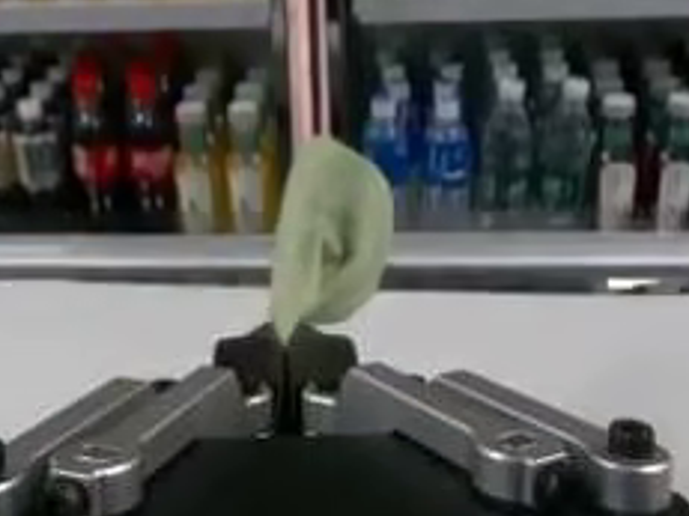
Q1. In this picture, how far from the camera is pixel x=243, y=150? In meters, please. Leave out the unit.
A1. 1.295

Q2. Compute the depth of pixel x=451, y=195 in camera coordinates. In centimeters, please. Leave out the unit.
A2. 130.5

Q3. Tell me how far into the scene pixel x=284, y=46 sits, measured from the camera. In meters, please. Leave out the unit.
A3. 1.156

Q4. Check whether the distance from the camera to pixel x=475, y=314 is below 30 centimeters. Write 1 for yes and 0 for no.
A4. 0

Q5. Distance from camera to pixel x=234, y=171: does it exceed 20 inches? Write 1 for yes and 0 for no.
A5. 1

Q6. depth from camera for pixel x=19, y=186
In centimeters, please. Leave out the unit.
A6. 134.4

